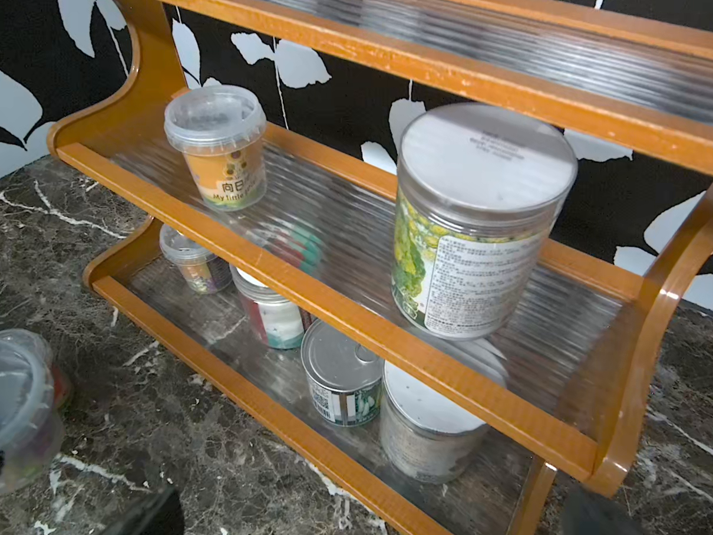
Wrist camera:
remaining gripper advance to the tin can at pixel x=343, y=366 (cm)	19.6
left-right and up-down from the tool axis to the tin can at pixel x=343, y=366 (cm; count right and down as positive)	(-2.1, 11.2)
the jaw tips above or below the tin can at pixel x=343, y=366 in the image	below
